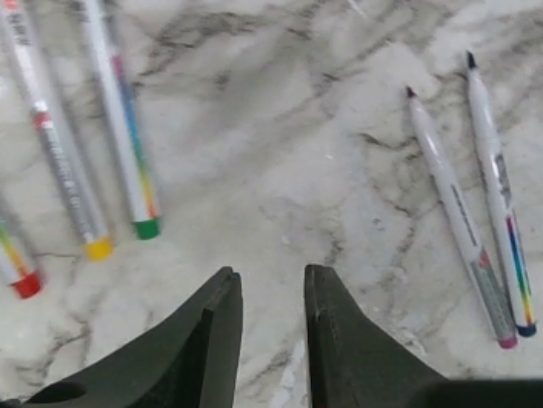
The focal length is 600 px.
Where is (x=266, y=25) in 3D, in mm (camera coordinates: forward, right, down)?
(220, -2, -65)

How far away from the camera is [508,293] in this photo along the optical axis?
27.7 cm

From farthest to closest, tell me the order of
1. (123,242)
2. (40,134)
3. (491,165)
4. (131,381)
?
(491,165), (123,242), (40,134), (131,381)

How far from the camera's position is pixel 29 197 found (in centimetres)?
21.3

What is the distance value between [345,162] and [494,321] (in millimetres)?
106

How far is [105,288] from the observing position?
0.748 ft

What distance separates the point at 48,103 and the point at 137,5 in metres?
0.045

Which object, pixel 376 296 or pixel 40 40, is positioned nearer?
pixel 40 40

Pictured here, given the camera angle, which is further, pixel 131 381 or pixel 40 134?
pixel 40 134

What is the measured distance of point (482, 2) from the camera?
9.44 inches

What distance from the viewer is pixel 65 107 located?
210 millimetres

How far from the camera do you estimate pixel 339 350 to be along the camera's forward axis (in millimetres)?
90

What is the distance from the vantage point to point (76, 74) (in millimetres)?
208

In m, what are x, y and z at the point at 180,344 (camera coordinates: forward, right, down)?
(0.094, -0.014, 0.022)

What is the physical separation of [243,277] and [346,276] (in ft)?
0.145

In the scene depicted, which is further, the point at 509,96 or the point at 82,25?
the point at 509,96

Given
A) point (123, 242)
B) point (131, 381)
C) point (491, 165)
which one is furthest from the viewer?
point (491, 165)

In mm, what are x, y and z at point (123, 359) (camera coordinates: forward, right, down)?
(89, -22, 23)

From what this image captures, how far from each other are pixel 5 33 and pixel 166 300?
110mm

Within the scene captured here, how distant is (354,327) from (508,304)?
0.207m

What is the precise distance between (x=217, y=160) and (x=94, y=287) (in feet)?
0.214

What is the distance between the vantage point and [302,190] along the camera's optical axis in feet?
0.784

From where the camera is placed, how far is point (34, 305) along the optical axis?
0.223m
